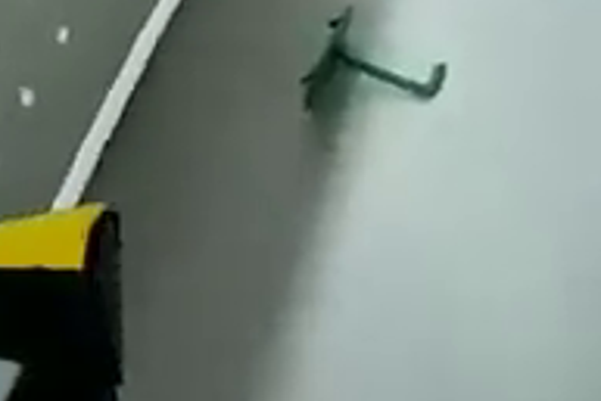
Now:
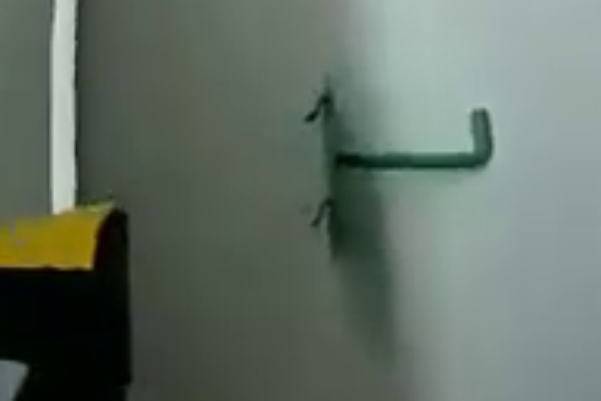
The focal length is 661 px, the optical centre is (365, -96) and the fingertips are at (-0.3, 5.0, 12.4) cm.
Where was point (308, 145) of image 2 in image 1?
[321, 37]
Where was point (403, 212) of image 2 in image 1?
[360, 102]
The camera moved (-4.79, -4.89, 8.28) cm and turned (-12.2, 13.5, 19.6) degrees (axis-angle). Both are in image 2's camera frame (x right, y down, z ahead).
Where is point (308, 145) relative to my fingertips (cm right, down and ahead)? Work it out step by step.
Match in image 1: (321, 37)
Lens distortion: large, but it has little effect on this depth
Without the rotation = (321, 37) rotated by (12.2, -13.5, -19.6) degrees = (189, -67)
Disparity in y = -67 - 145 = -212 px
Pixels from centre = -67 - (-96) = 29 px
Depth = (focal length × move down - pixels from centre × move ahead) / disparity = (661 × (-4.89) - 29 × 8.28) / (-212) = (-3232.29 - 240.12) / (-212) = -3472.41 / (-212) = 16.4 cm
Right of the camera ≈ -1.5 cm
Down from the camera ≈ 6.3 cm
Offset = (right, down, depth) - fingertips = (-1.5, 6.3, 16.4) - (-0.3, 5.0, 12.4) = (-1.2, 1.3, 4.0) cm
Between the fingers? no
